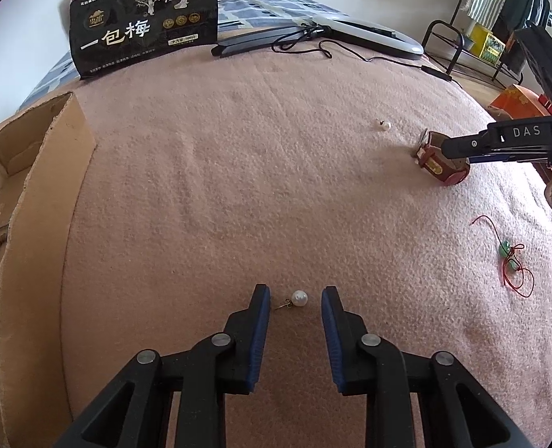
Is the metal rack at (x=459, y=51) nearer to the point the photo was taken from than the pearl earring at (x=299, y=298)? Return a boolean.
False

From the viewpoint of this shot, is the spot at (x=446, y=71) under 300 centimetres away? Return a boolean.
True

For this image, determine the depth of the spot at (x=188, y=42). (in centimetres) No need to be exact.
It's 29 centimetres away.

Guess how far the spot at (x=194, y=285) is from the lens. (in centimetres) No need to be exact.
Approximately 13 centimetres.

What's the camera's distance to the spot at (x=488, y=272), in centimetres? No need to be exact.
Estimated at 14 centimetres.

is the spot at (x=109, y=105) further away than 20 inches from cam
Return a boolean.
False

